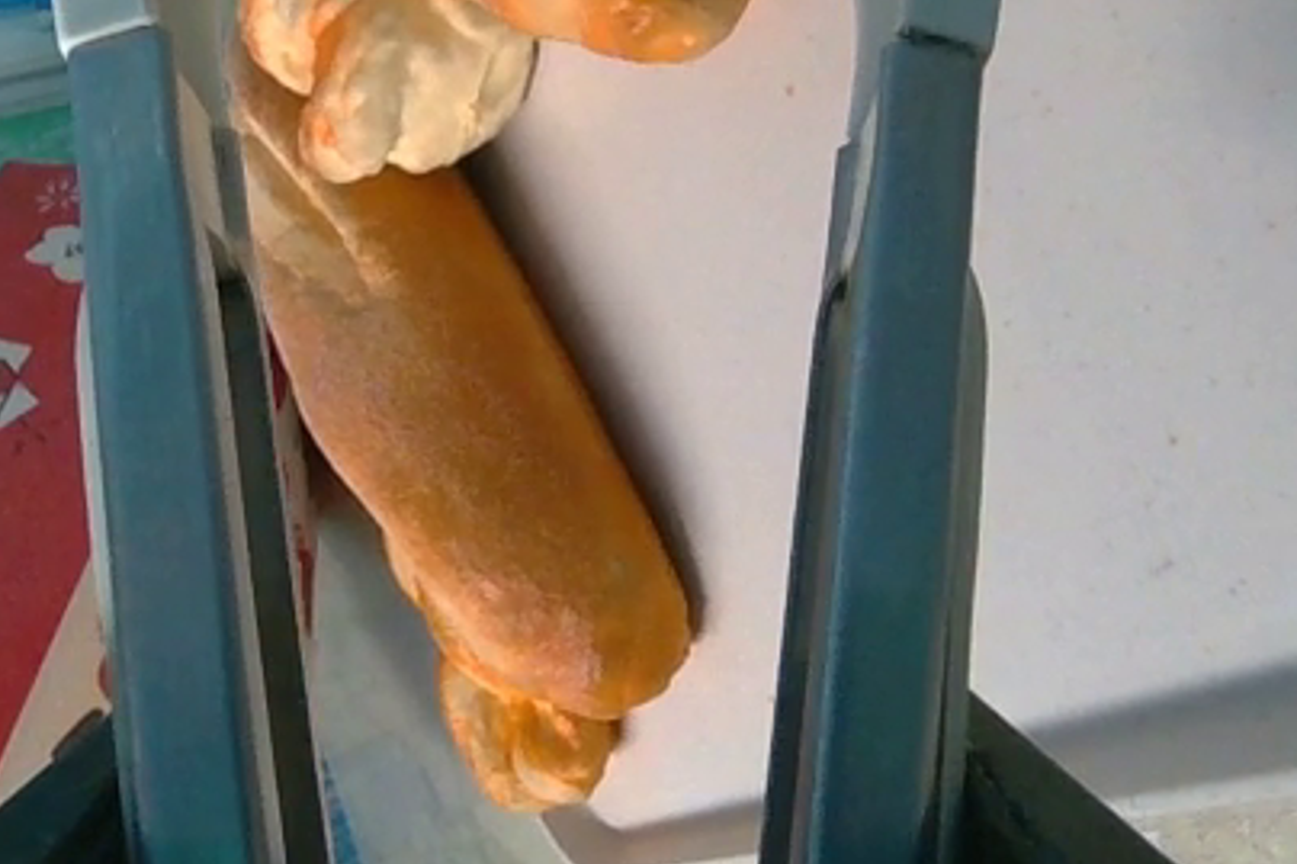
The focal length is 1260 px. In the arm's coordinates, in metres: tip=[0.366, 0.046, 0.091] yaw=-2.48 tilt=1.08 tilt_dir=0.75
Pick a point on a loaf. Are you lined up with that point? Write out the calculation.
Loaf: at (470, 438)
Going straight down, the gripper lands at: (1265, 403)
Offset right in the image ≈ -0.125 m
Offset up in the image ≈ -0.078 m
Image right, in the arm's axes = (cos(yaw), sin(yaw)) = (cos(-2.48), sin(-2.48)) = (-0.789, -0.614)
Image up, in the arm's axes = (-sin(yaw), cos(yaw)) = (0.614, -0.789)
Move = offset right * image right + offset up * image up = -0.125 * (-0.789, -0.614) + (-0.078) * (0.614, -0.789) = (0.051, 0.138) m
Target = tip + move = (0.366, 0.046) + (0.051, 0.138) = (0.417, 0.184) m
Length of the move = sqrt(0.051^2 + 0.138^2) = 0.147 m
Lined up (within 0.02 m)? 0.147 >= 0.02, so no
